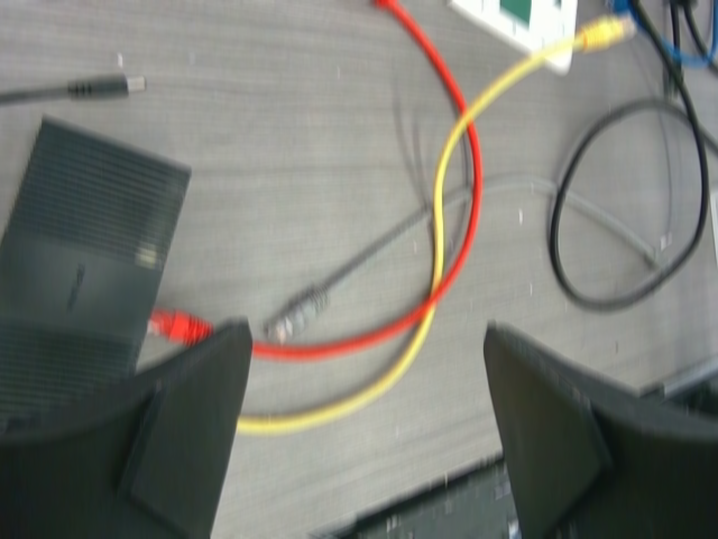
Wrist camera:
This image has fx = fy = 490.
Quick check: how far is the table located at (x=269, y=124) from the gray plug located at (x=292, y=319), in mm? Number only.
118
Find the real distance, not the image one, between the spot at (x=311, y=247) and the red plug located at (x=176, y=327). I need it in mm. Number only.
95
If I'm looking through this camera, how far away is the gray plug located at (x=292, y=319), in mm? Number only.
290
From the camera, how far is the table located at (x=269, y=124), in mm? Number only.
293
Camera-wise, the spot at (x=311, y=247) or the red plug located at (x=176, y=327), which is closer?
red plug located at (x=176, y=327)
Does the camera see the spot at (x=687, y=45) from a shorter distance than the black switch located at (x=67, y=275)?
No.
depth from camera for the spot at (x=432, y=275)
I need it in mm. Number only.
354
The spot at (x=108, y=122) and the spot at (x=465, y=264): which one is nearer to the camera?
spot at (x=108, y=122)
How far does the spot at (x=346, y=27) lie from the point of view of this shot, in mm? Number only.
320
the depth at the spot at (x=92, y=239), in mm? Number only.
223
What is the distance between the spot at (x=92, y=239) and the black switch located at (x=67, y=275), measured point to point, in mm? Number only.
19
